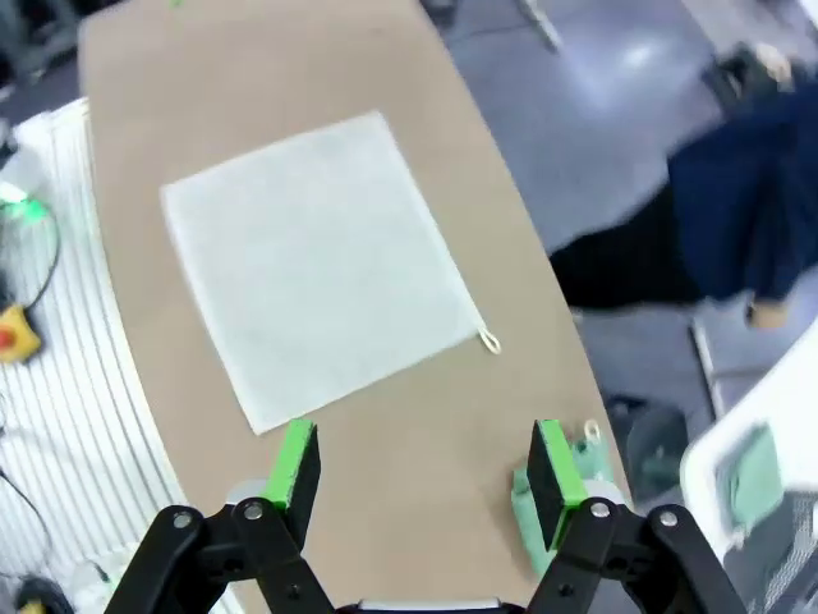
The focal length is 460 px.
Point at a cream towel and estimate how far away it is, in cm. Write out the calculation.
Position in the image: (321, 262)
Opposite edges: (201, 315), (432, 216)
Size in pixels = sqrt((432 - 201)**2 + (315 - 216)**2) = 251 px
Physical size ~ 34.1 cm
Distance from the camera = focal length * physical size / size in pixels = 460 * 34.1 / 251 = 62.5 cm
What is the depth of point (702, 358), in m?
1.811
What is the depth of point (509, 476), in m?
0.613
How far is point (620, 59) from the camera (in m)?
2.023
